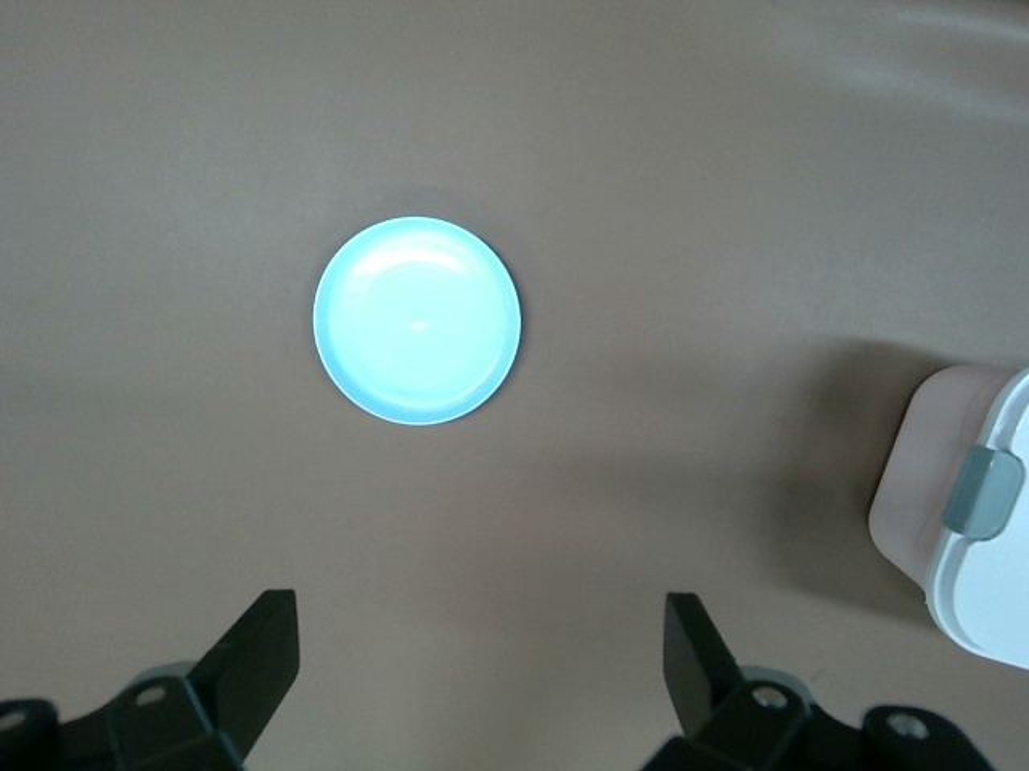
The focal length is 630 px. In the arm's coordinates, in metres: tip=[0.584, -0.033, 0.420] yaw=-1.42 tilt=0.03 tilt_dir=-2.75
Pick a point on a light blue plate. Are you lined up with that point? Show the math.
Light blue plate: at (418, 322)
Going straight down, the gripper lands at: (506, 407)
Offset right in the image ≈ -0.079 m
Offset up in the image ≈ 0.082 m
Image right, in the arm's axes = (cos(yaw), sin(yaw)) = (cos(-1.42), sin(-1.42)) = (0.150, -0.989)
Image up, in the arm's axes = (-sin(yaw), cos(yaw)) = (0.989, 0.150)
Move = offset right × image right + offset up × image up = -0.079 × (0.150, -0.989) + 0.082 × (0.989, 0.150) = (0.069, 0.090) m
Target = tip + move = (0.584, -0.033) + (0.069, 0.090) = (0.653, 0.057) m
Distance to move = √(0.069² + 0.090²) = 0.113 m
Lined up (within 0.02 m)? 0.113 ≥ 0.02, so no
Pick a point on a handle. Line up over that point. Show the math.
Handle: at (971, 514)
Going straight down, the gripper lands at: (506, 407)
Offset right in the image ≈ 0.331 m
Offset up in the image ≈ -0.063 m
Image right, in the arm's axes = (cos(yaw), sin(yaw)) = (cos(-1.42), sin(-1.42)) = (0.150, -0.989)
Image up, in the arm's axes = (-sin(yaw), cos(yaw)) = (0.989, 0.150)
Move = offset right × image right + offset up × image up = 0.331 × (0.150, -0.989) + (-0.063) × (0.989, 0.150) = (-0.013, -0.337) m
Target = tip + move = (0.584, -0.033) + (-0.013, -0.337) = (0.571, -0.370) m
Distance to move = √((-0.013)² + (-0.337)²) = 0.337 m
Lined up to begin with (within 0.02 m)? 0.337 ≥ 0.02, so no
